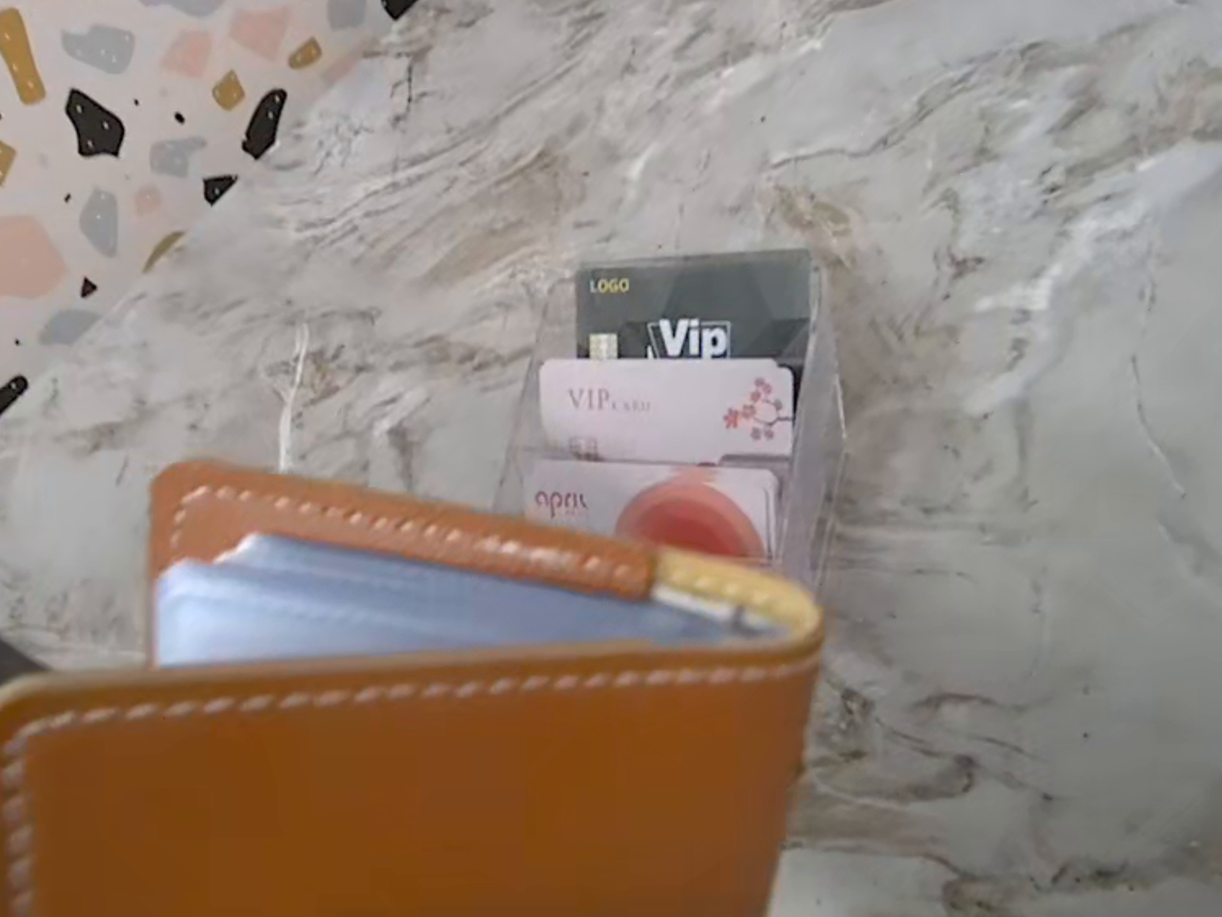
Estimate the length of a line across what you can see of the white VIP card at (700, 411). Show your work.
Physical span ≈ 8.8 cm
Opposite edges: (539, 410), (791, 412)
Span in pixels = √((791 − 539)² + (412 − 410)²) = 252 px
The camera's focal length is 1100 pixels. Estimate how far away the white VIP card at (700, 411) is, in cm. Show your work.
Depth = focal length × physical span ÷ span in pixels = 1100 × 8.8 ÷ 252 = 38.4 cm
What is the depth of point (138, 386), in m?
0.594
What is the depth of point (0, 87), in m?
0.641
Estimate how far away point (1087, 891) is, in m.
0.288
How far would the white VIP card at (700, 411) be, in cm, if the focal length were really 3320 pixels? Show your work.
Depth = focal length × physical span ÷ span in pixels = 3320 × 8.8 ÷ 252 = 115.9 cm
